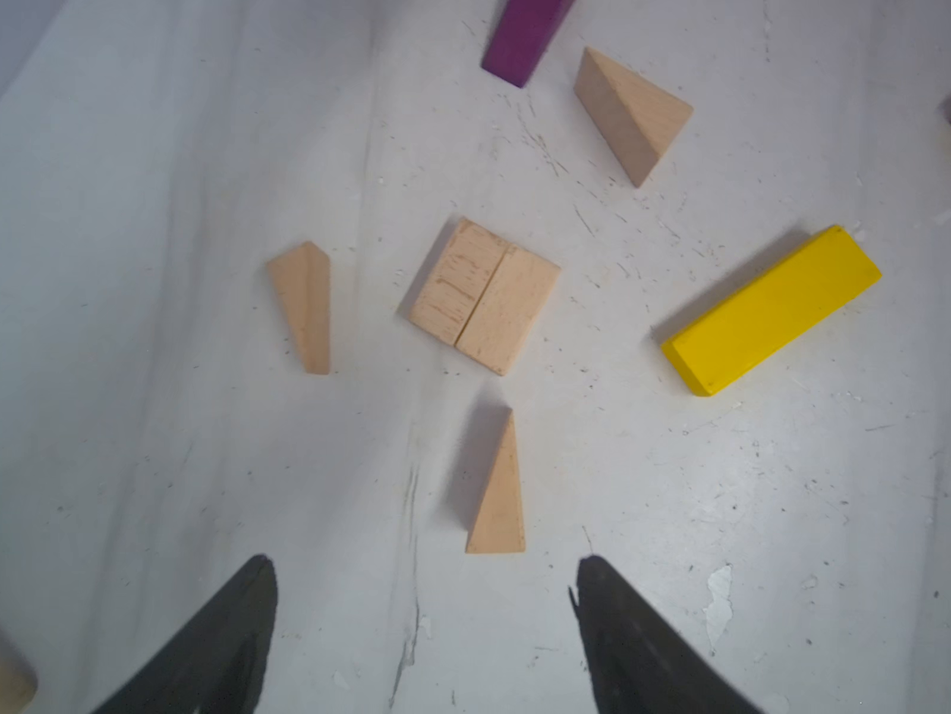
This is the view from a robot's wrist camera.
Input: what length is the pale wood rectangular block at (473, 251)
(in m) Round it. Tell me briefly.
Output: About 0.06 metres.
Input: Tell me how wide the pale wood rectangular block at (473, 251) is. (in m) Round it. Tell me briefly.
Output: About 0.03 metres, judging by the image.
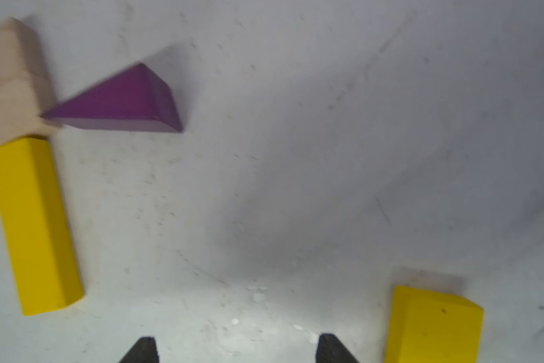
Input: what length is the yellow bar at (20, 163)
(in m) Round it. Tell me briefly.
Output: About 0.09 metres.
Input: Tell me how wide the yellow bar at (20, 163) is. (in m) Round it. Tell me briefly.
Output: About 0.03 metres, judging by the image.
